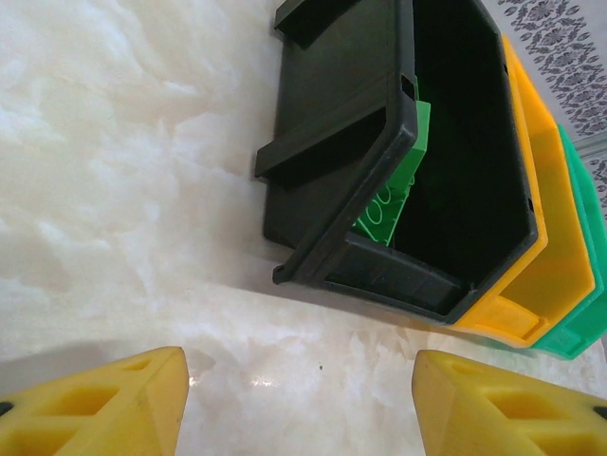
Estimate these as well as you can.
distance between the black bin at pixel (379,153) and the yellow-orange bin at pixel (536,210) = 12.4 cm
depth of the point at (372,378) = 19.5 cm
extra depth of the yellow-orange bin at pixel (536,210) over the black bin at pixel (379,153) = 7.6 cm
the point at (484,314) range from camera = 21.4 cm
